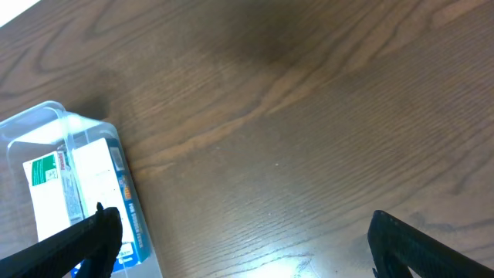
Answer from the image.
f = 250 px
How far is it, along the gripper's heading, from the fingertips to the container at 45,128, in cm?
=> Depth-wise, along the approach, the container at 45,128 lies in front of the fingers by 22.0 cm.
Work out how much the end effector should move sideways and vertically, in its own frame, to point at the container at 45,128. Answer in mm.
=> To line the gripper up with the container at 45,128 in its own frame, it should move 257 mm to the left and 50 mm down.
